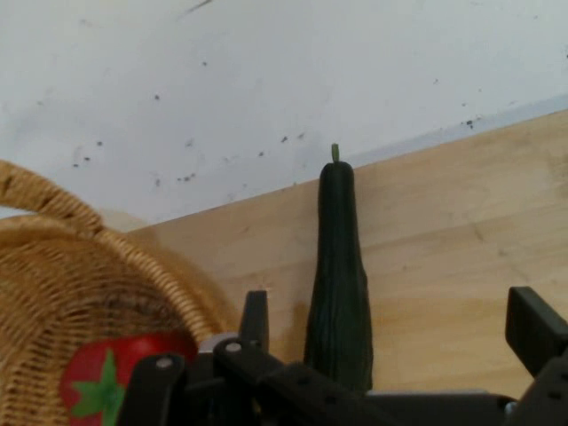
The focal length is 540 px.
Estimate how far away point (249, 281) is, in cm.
32.4
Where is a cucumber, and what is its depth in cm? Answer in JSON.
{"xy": [338, 351], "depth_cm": 25.9}
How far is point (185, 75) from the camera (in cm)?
38.4
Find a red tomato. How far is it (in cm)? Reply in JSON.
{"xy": [129, 350], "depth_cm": 27.0}
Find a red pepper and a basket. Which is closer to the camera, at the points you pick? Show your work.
Red pepper: pixel (95, 377), depth ≈ 27.1 cm
Basket: pixel (80, 286), depth ≈ 35.9 cm
Compare the depths: 27.1 < 35.9
Closer: red pepper
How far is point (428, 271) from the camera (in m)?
0.287
